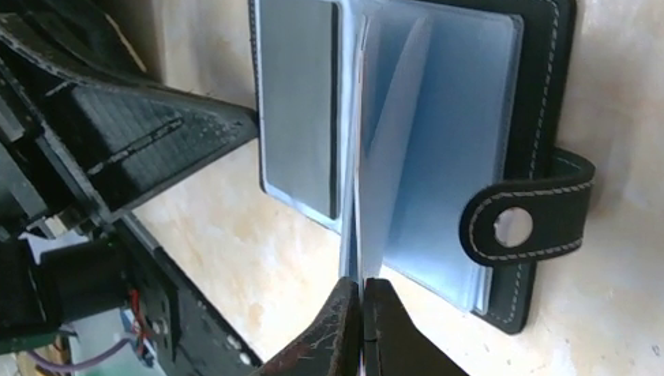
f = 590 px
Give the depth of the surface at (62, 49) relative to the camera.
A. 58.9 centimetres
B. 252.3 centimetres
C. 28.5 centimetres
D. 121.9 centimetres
C. 28.5 centimetres
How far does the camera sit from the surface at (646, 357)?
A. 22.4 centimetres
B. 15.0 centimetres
B. 15.0 centimetres
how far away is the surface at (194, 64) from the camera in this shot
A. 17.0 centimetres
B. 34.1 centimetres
B. 34.1 centimetres
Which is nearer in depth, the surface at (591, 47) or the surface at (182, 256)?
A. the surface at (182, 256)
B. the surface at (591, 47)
B. the surface at (591, 47)
